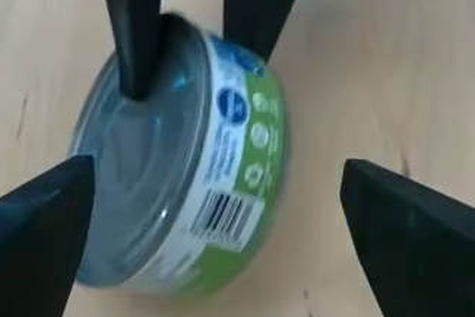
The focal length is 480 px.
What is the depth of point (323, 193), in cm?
16.5
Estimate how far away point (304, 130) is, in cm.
18.0
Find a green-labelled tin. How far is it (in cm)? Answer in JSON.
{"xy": [186, 146], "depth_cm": 12.0}
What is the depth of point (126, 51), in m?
0.145
